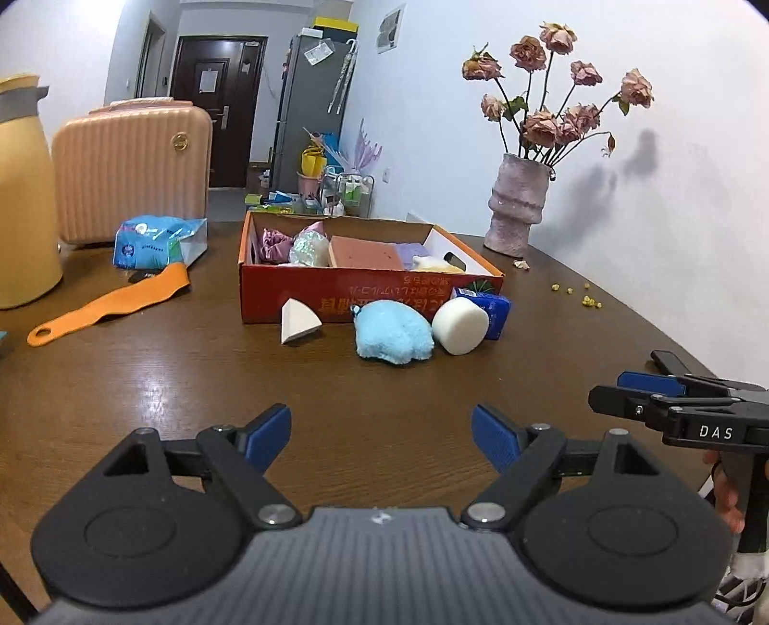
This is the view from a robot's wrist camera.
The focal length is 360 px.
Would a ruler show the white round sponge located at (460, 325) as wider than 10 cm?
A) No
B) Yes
A
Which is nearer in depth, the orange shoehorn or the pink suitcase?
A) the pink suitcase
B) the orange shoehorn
B
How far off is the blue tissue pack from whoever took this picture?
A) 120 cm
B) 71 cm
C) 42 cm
C
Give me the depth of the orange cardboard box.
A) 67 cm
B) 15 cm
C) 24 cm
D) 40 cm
D
